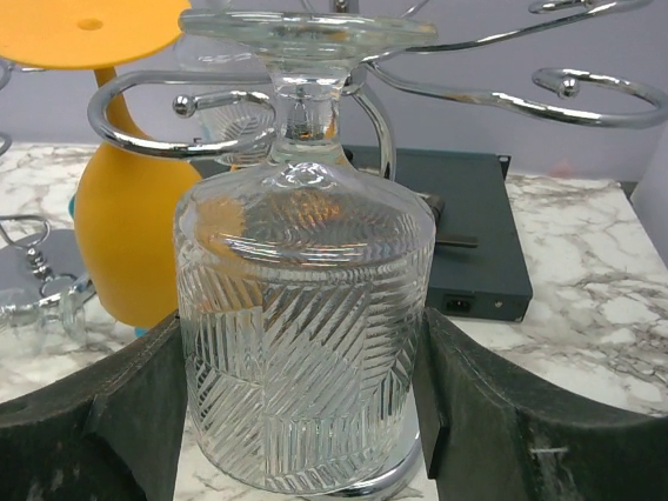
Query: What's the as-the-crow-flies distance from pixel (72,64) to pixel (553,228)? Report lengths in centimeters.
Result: 60.2
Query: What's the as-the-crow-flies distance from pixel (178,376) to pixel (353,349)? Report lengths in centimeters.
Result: 5.2
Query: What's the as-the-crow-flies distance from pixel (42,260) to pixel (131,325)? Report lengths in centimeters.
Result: 33.6
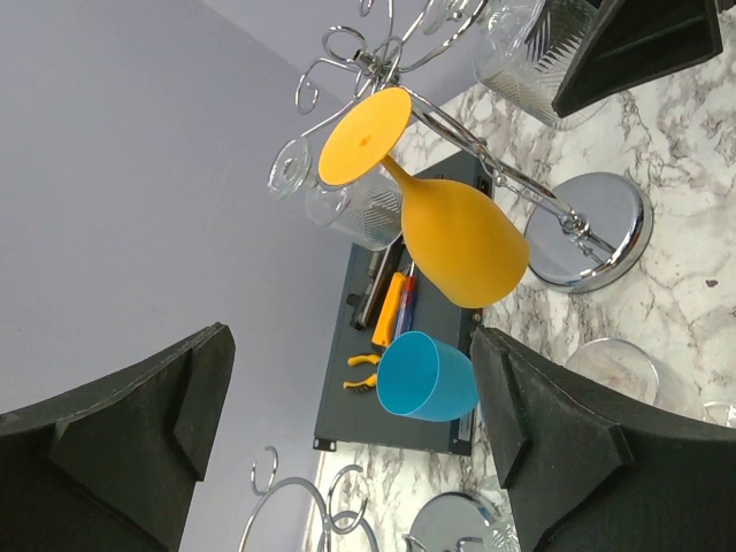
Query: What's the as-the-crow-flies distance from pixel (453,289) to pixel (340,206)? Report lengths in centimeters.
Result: 11.6
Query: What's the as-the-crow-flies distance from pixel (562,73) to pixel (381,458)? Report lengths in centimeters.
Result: 55.5
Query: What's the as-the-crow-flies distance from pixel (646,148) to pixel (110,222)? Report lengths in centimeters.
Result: 69.8
